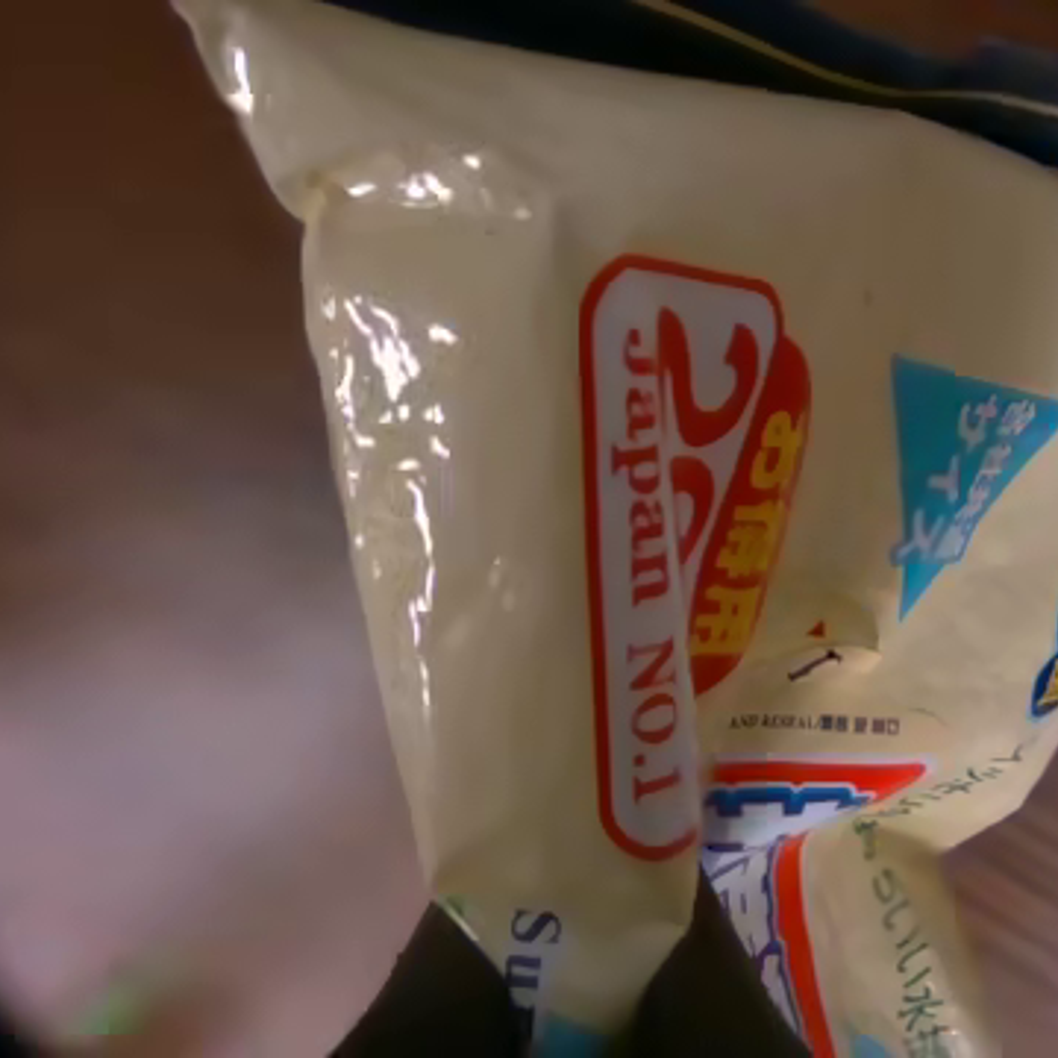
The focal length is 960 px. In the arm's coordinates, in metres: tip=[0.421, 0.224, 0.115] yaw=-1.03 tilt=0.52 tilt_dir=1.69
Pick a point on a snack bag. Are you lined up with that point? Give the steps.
Snack bag: pixel (818, 559)
Spot straight below the gripper: (693, 741)
Error right in the picture ≈ 0.012 m
Error up in the picture ≈ 0.024 m
Picture right, in the arm's axes = (cos(yaw), sin(yaw)) = (cos(-1.03), sin(-1.03)) = (0.515, -0.857)
Picture up, in the arm's axes = (-sin(yaw), cos(yaw)) = (0.857, 0.515)
Move = error right × picture right + error up × picture up = 0.012 × (0.515, -0.857) + 0.024 × (0.857, 0.515) = (0.027, 0.002) m
Goal = tip + move = (0.421, 0.224) + (0.027, 0.002) = (0.448, 0.226) m
Distance to move = √(0.027² + 0.002²) = 0.027 m
Lined up (within 0.02 m)? 0.027 ≥ 0.02, so no
